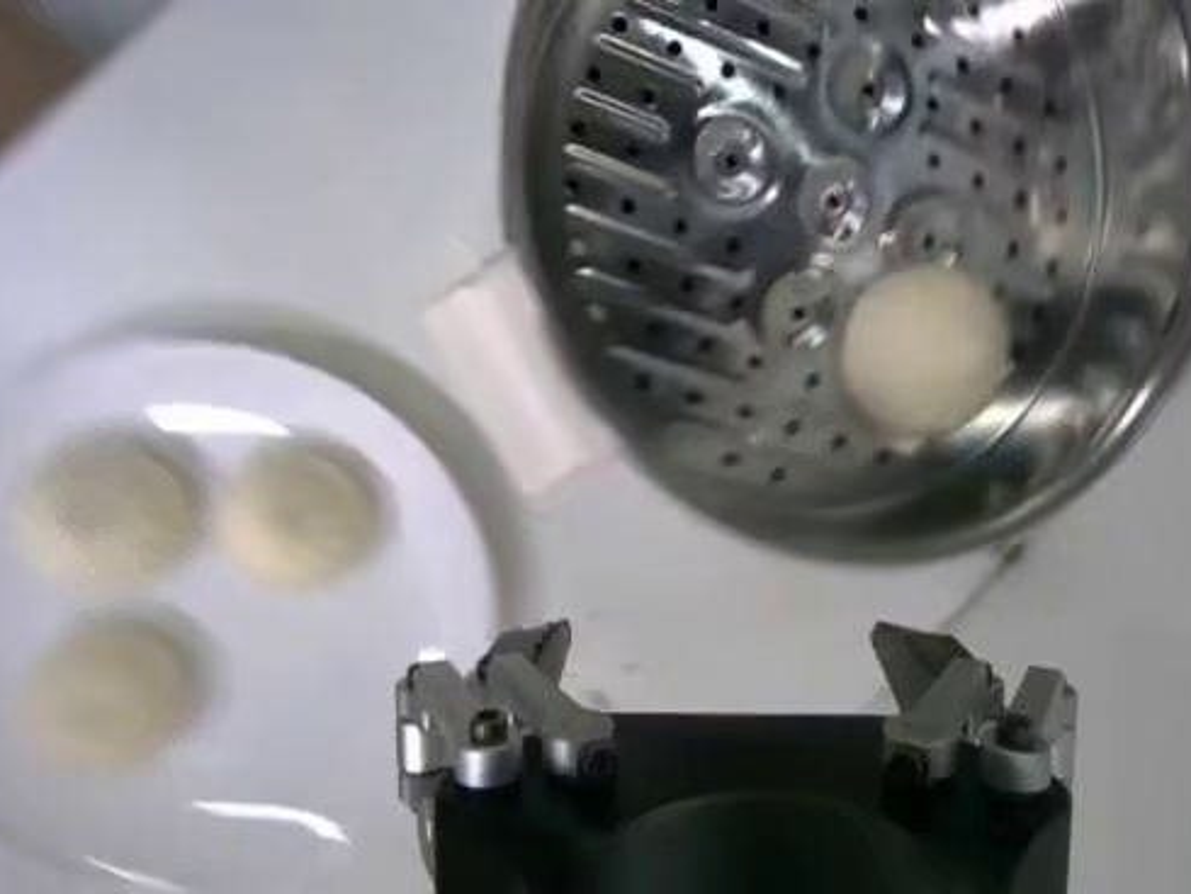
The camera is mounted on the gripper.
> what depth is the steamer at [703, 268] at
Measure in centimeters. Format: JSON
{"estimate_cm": 35.3}
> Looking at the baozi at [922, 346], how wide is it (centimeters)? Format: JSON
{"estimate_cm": 7.9}
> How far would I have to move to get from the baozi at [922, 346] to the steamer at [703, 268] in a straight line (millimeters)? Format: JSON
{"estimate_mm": 100}
